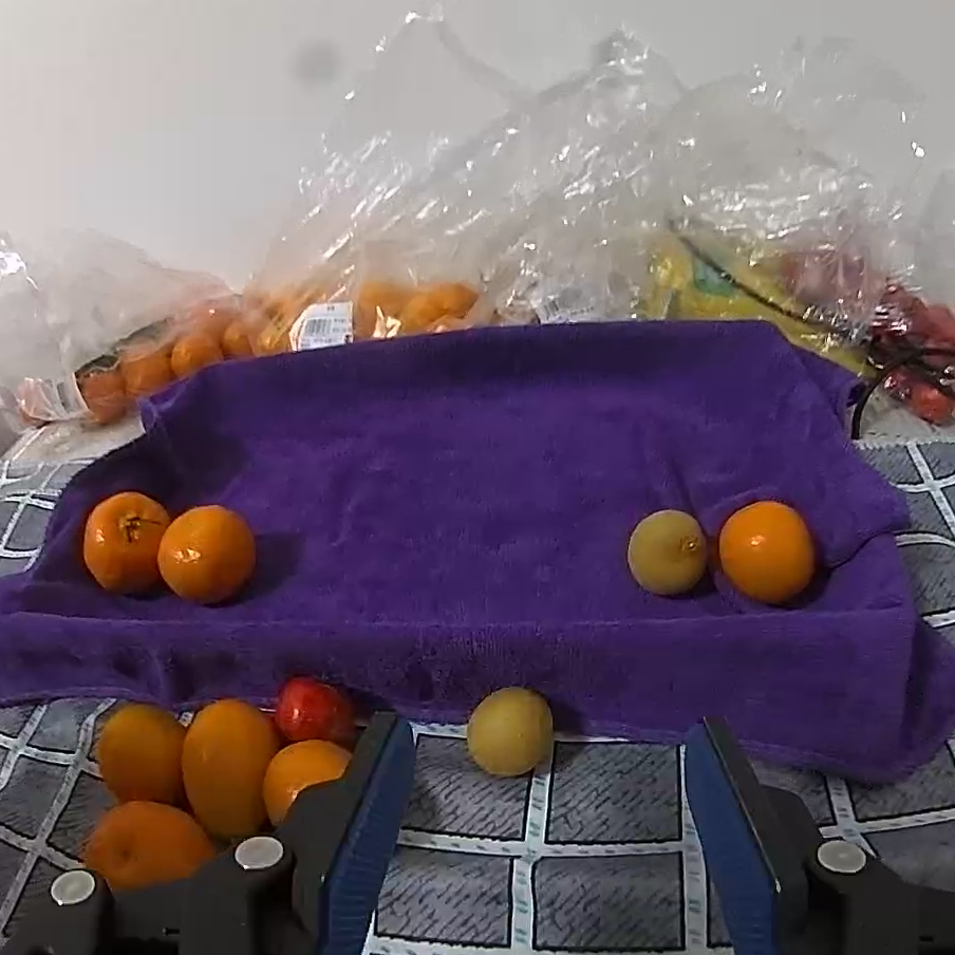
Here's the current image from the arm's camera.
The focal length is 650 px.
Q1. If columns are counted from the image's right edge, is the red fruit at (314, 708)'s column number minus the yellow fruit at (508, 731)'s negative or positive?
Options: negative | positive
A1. positive

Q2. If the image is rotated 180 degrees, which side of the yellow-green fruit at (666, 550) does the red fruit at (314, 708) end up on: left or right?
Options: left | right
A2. right

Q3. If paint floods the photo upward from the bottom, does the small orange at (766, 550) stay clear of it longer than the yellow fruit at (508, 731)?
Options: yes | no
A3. yes

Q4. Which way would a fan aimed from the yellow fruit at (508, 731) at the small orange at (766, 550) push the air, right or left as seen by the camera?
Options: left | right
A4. right

